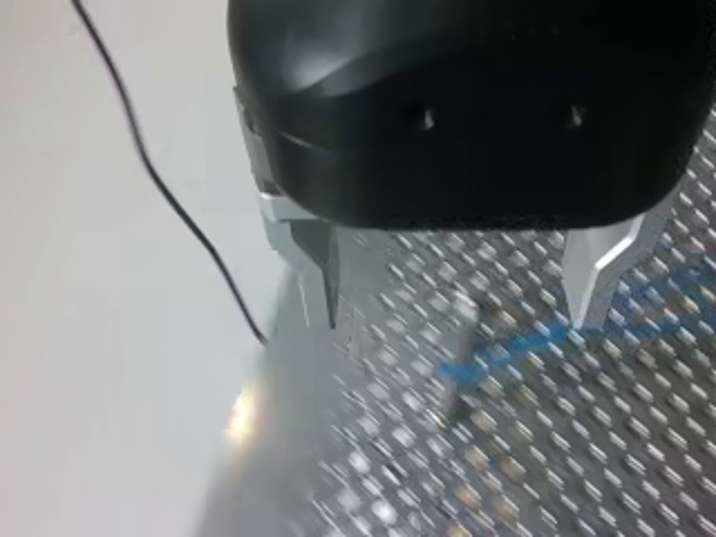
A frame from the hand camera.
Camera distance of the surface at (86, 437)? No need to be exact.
38 centimetres

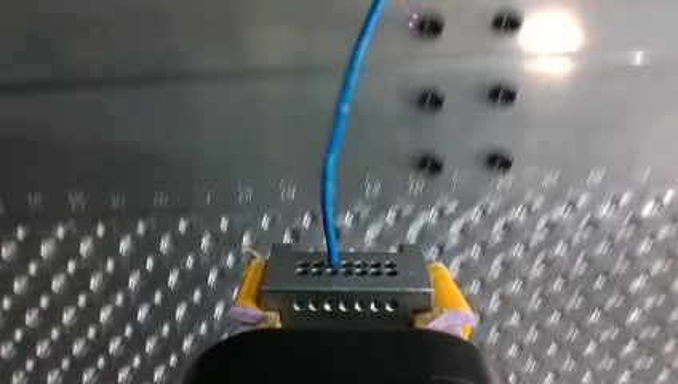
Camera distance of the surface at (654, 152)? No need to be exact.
21 centimetres

